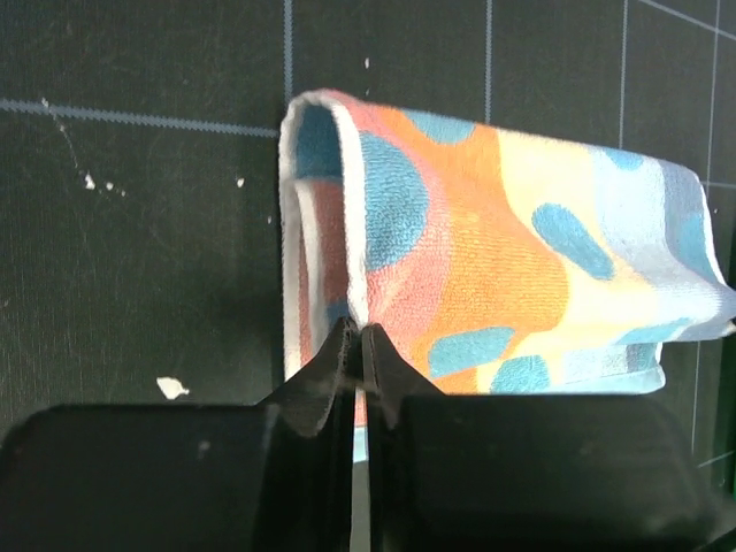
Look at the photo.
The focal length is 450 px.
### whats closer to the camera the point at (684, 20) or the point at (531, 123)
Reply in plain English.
Between the point at (684, 20) and the point at (531, 123), the one that comes first in depth is the point at (531, 123).

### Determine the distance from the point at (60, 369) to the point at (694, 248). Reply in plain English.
The point at (694, 248) lies at a distance from the point at (60, 369) of about 12.7 inches.

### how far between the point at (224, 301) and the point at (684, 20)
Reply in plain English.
The straight-line distance between the point at (224, 301) and the point at (684, 20) is 13.8 inches.

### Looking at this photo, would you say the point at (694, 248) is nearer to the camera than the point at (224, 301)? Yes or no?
No.

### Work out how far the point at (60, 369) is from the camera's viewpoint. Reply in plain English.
From the lens, the point at (60, 369) is about 5.9 inches away.

